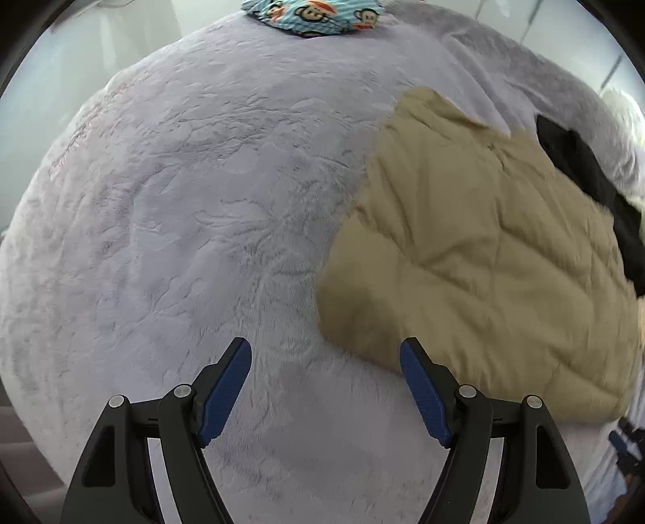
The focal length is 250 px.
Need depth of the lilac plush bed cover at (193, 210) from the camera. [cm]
18.6
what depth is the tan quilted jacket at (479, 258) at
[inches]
6.0
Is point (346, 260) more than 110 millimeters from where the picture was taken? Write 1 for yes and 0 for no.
1
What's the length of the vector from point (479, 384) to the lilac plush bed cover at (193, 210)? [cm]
25.5
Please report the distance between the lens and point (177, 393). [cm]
6.5
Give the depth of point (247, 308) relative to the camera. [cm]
16.4
